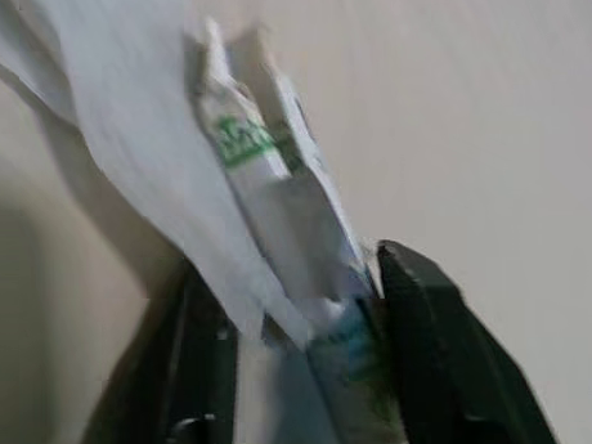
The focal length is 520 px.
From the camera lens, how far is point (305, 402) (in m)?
0.10

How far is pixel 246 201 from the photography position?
96 mm

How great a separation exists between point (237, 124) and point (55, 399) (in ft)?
0.18

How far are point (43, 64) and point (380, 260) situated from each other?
7.2cm

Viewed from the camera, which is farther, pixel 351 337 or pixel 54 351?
pixel 351 337

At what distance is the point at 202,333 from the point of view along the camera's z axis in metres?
0.07

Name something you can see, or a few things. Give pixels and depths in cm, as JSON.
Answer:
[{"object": "white wrapper", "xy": [279, 188], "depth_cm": 9.7}]

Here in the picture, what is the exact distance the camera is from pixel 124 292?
0.09 m

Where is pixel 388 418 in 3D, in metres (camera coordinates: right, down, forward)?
(0.017, 0.037, 0.103)

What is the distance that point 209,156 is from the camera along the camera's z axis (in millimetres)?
94

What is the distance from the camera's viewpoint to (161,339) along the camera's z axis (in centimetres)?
7.3

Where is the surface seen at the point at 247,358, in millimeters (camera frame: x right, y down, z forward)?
(-9, 25, 97)

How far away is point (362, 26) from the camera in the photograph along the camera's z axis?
166mm

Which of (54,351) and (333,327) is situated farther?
(333,327)

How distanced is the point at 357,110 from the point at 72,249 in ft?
0.32

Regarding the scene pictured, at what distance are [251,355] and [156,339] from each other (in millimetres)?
28

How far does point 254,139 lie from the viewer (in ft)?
0.32
